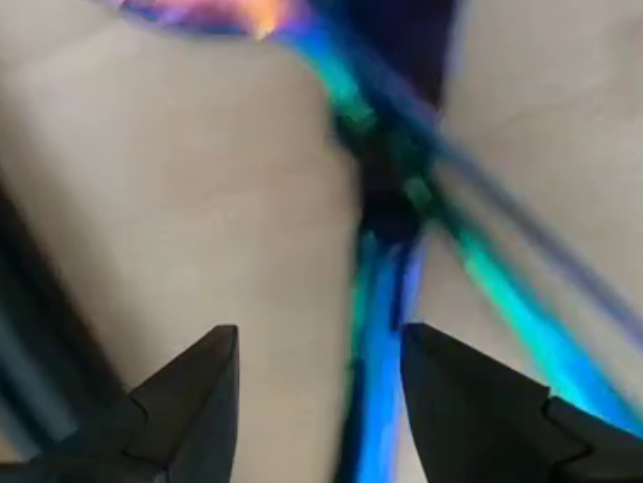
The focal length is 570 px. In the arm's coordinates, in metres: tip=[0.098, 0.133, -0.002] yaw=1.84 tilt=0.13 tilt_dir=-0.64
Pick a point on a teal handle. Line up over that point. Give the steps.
Teal handle: pixel (373, 375)
Spot straight below the gripper: (325, 319)
Error right in the picture ≈ 0.011 m
Error up in the picture ≈ -0.013 m
Picture right, in the arm's axes = (cos(yaw), sin(yaw)) = (cos(1.84), sin(1.84)) = (-0.266, 0.964)
Picture up, in the arm's axes = (-sin(yaw), cos(yaw)) = (-0.964, -0.266)
Move = error right × picture right + error up × picture up = 0.011 × (-0.266, 0.964) + (-0.013) × (-0.964, -0.266) = (0.010, 0.014) m
New position = tip + move = (0.098, 0.133) + (0.010, 0.014) = (0.108, 0.147) m
Length of the move = √(0.010² + 0.014²) = 0.017 m
Lined up already (within 0.02 m)? 0.017 < 0.02, so yes
